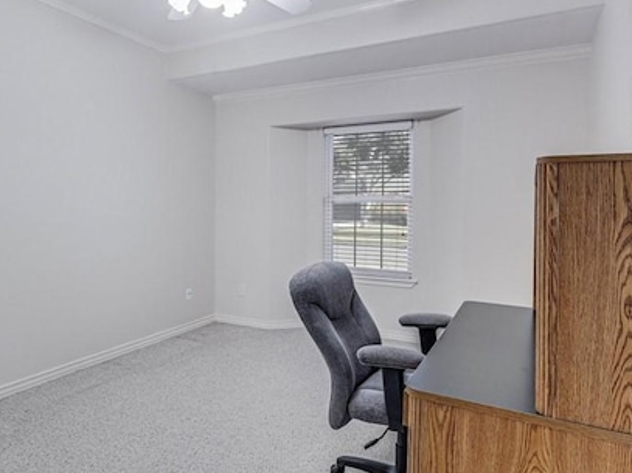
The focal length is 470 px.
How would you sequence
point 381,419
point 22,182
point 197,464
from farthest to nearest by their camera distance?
point 22,182 > point 197,464 > point 381,419

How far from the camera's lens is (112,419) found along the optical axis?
2538 millimetres

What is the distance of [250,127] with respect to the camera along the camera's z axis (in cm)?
457

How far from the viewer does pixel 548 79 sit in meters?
3.62

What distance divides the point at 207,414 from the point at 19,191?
1.84 m

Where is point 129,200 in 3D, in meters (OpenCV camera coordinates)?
(-1.54, -0.30, 3.66)

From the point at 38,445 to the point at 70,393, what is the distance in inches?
26.2

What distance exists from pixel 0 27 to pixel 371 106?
285 cm

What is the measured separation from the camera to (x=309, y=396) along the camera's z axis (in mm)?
3020

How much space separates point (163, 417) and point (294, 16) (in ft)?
9.44

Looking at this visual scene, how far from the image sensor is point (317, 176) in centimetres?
475

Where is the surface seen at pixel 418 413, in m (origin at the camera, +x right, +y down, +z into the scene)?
(0.23, 0.41, 1.15)

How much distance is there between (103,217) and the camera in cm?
342

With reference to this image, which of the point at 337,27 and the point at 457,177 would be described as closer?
the point at 337,27

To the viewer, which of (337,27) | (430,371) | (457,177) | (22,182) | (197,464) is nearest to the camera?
(430,371)

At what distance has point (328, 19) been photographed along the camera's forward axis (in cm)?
340

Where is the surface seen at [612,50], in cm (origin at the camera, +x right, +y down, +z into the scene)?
(149, -96, 257)

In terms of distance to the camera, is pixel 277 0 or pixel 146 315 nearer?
pixel 277 0

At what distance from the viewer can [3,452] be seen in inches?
84.2

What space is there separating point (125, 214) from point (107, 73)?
111 centimetres

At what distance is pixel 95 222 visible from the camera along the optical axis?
11.0 ft

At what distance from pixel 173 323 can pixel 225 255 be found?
2.96 ft

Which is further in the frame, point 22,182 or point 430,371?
point 22,182
